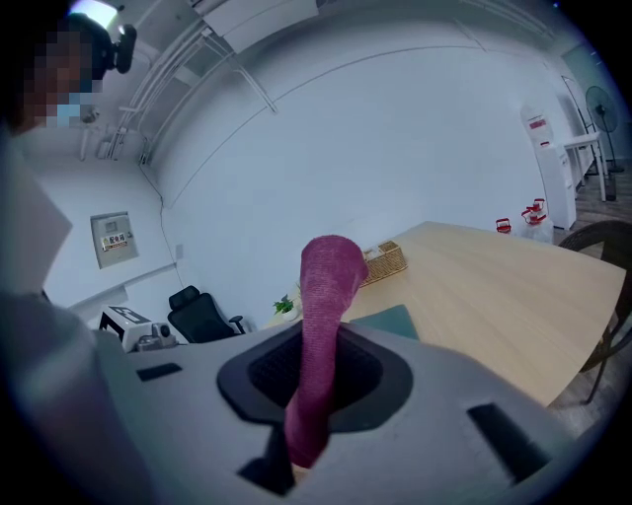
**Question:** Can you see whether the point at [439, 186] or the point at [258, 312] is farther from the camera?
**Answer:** the point at [258, 312]

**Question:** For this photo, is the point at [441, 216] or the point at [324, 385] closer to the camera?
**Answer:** the point at [324, 385]

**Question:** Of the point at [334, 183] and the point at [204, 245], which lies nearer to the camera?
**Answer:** the point at [334, 183]

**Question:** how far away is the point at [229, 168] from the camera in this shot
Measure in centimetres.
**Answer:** roughly 110.6 cm

